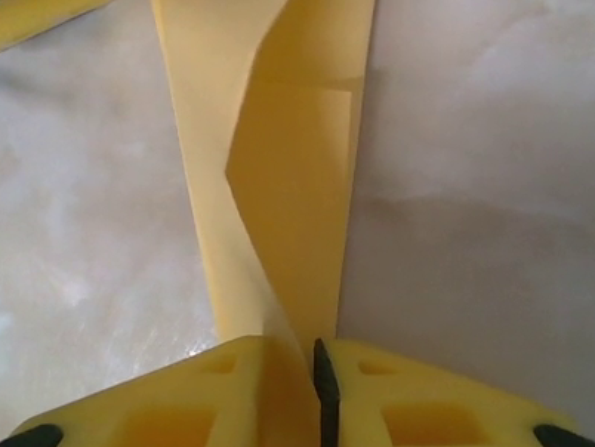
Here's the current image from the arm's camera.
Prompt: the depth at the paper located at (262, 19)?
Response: Around 101mm.

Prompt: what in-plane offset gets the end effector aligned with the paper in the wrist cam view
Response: Left 7mm; up 48mm.

